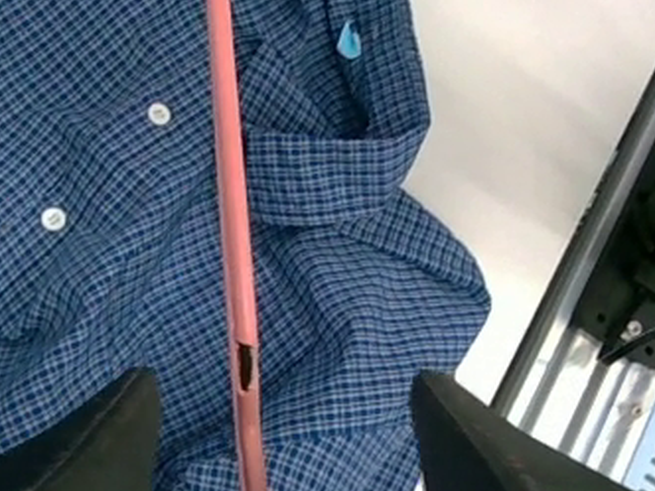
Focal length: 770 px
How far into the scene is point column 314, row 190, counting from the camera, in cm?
43.0 centimeters.

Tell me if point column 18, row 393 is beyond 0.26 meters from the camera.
Yes.

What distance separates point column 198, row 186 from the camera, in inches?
17.2 inches.

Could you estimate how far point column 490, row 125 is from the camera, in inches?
21.2 inches.

